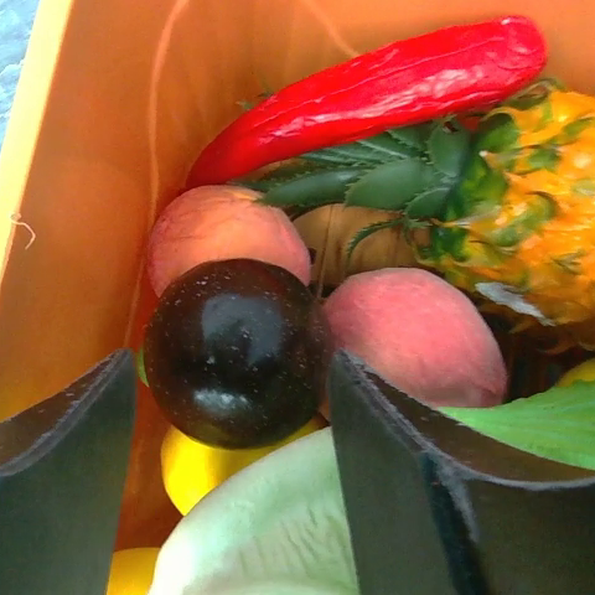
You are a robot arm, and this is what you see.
<question>In a left-right flipped copy of this picture, which side would the red chilli be on relative to the pineapple, left or right?</question>
<answer>right</answer>
<question>If the image were cropped to keep only x < width / 2, would the red chilli be cut out?</question>
<answer>yes</answer>
<question>Hit the pineapple sideways toward the farthest side edge of the frame. Which way is that, left or right?</question>
<answer>left</answer>
<question>Scanning upward from the bottom edge of the image, which of the red chilli or the pineapple do you hit first?</question>
<answer>the pineapple</answer>
